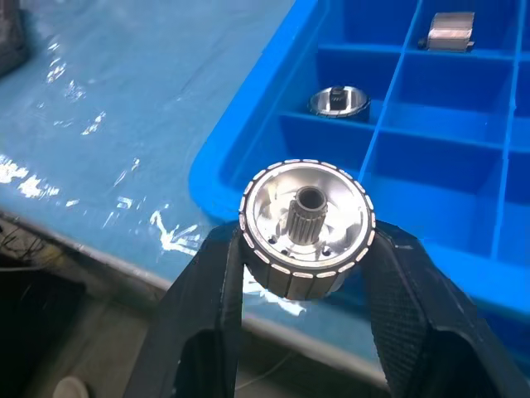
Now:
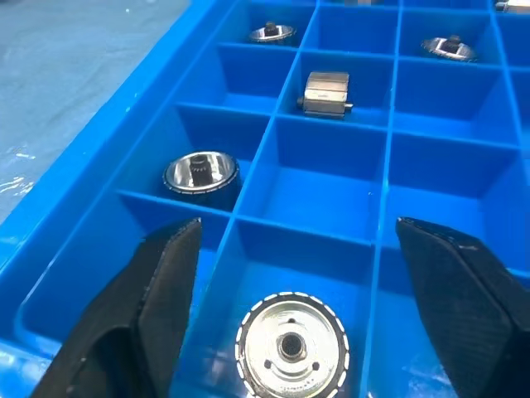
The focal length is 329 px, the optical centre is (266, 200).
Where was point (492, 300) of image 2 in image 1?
on the gripper
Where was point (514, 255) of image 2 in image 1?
out of view
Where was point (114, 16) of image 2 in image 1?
out of view
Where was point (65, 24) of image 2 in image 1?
out of view
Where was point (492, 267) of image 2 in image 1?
on the gripper
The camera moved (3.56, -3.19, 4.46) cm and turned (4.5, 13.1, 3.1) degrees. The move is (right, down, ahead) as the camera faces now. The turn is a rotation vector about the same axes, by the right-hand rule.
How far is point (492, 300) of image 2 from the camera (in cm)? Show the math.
Match in image 1: it moves with the camera, so can't triangulate
Estimated depth ≈ 6.1 cm
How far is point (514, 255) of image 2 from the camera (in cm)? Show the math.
Match in image 1: out of view, so can't triangulate
Estimated depth ≈ 12.0 cm
